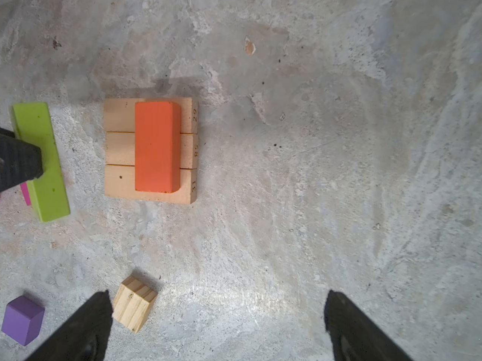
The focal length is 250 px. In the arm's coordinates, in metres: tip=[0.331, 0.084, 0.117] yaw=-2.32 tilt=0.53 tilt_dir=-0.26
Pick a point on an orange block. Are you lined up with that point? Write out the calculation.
Orange block: at (157, 146)
Going straight down, the gripper lands at: (249, 231)
Error right in the image ≈ -0.061 m
Error up in the image ≈ 0.060 m
Image right, in the arm's axes = (cos(yaw), sin(yaw)) = (cos(-2.32), sin(-2.32)) = (-0.681, -0.732)
Image up, in the arm's axes = (-sin(yaw), cos(yaw)) = (0.732, -0.681)
Move = error right × image right + error up × image up = -0.061 × (-0.681, -0.732) + 0.060 × (0.732, -0.681) = (0.085, 0.004) m
Target = tip + move = (0.331, 0.084) + (0.085, 0.004) = (0.416, 0.088) m
Distance to move = √(0.085² + 0.004²) = 0.085 m
Lined up (within 0.02 m)? 0.085 ≥ 0.02, so no
